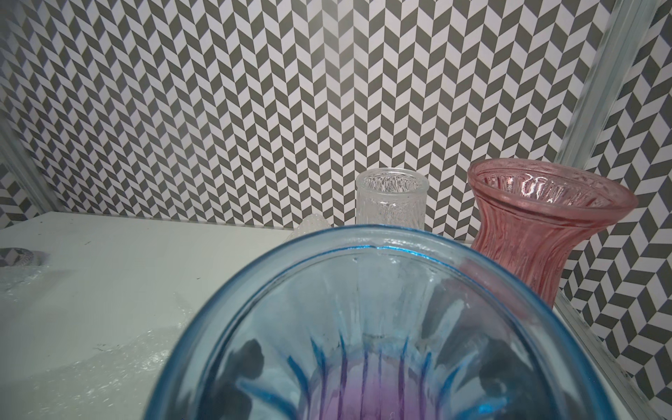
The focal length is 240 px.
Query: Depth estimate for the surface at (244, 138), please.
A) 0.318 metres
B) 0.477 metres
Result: B
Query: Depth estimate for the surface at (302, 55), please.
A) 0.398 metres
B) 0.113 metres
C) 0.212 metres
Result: A
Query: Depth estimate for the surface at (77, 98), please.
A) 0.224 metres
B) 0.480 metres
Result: B
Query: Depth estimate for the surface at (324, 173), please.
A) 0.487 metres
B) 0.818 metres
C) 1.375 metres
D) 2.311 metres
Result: A
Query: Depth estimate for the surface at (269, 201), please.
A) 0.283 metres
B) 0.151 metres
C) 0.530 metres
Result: C
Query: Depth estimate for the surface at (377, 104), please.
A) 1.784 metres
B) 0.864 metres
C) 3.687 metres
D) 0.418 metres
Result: D
